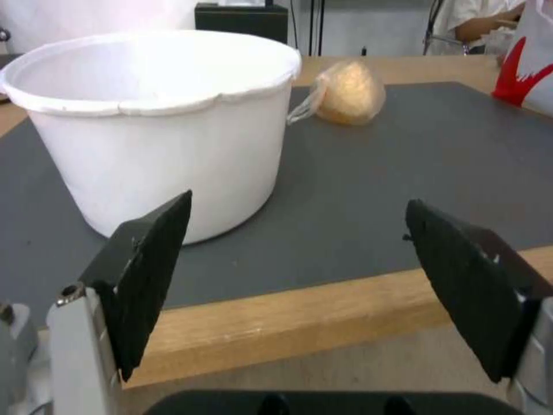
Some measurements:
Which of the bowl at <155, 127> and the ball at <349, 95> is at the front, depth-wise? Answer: The bowl
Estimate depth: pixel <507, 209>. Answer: 25.7 cm
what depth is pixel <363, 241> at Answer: 22.5 cm
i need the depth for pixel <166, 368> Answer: 16.2 cm
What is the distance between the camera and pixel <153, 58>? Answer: 31.6 cm
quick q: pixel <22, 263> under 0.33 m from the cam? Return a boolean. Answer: True
